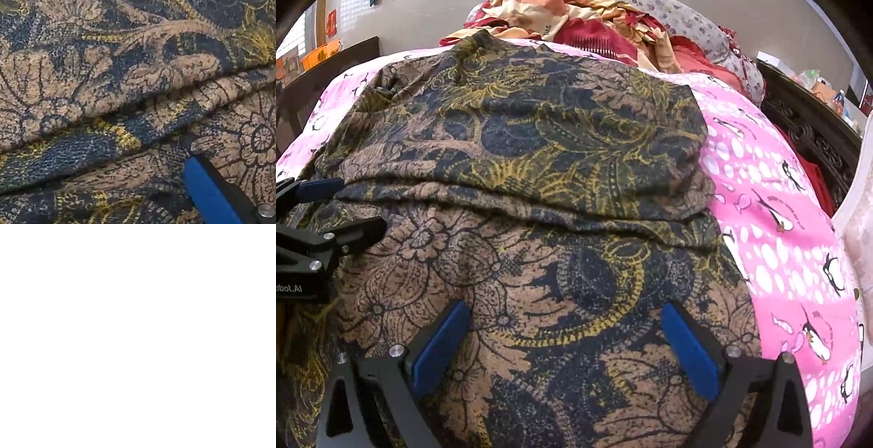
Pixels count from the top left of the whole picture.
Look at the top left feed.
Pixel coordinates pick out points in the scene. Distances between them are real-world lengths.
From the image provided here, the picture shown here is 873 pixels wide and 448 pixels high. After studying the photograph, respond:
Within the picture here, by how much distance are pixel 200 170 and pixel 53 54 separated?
0.270 feet

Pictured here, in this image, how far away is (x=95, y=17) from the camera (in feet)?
0.43

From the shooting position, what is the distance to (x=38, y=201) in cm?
8.9

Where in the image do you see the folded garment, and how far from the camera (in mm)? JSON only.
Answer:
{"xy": [62, 18], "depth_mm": 125}

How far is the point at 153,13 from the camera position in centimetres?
14.4

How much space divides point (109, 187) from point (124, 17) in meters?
0.09

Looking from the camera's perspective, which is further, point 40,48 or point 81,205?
point 40,48

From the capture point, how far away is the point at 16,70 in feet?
0.35

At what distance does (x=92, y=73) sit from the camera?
4.44 inches

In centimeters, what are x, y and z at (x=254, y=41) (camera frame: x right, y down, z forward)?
(7.8, -4.2, 15.2)

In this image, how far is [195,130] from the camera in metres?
0.12

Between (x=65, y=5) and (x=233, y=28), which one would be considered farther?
(x=233, y=28)

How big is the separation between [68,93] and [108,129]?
0.90 inches

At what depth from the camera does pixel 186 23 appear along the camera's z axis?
14.6 centimetres

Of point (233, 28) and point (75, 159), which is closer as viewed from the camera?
point (75, 159)

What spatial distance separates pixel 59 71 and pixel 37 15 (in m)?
0.04

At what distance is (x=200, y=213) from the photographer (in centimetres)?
10.2

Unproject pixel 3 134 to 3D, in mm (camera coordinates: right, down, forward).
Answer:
(-52, 10, 91)
